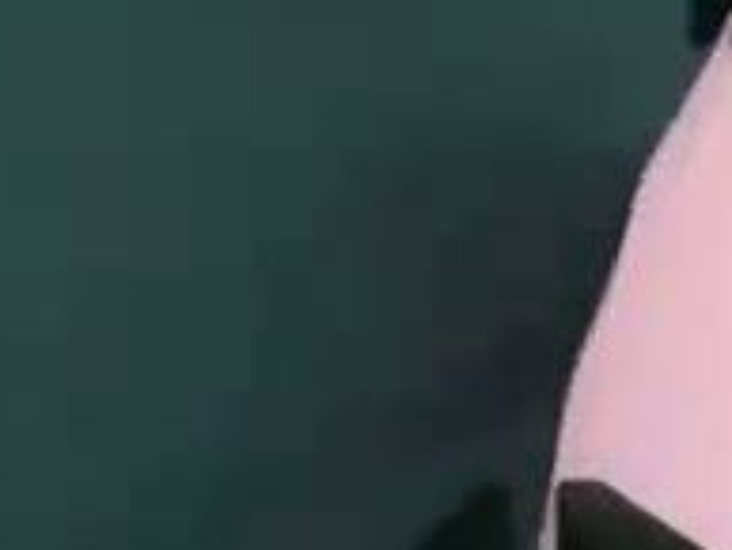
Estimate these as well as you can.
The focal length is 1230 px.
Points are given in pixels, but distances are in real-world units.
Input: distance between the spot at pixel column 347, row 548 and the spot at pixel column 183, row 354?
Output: Best guess: 3.1 cm.
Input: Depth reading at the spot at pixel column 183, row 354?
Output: That's 15.2 cm.
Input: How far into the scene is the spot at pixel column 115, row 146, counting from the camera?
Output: Depth: 15.4 cm.
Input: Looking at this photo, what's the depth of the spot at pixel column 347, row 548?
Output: Roughly 15.2 cm.
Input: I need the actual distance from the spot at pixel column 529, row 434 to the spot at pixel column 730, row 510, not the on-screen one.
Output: Best guess: 3.2 cm.
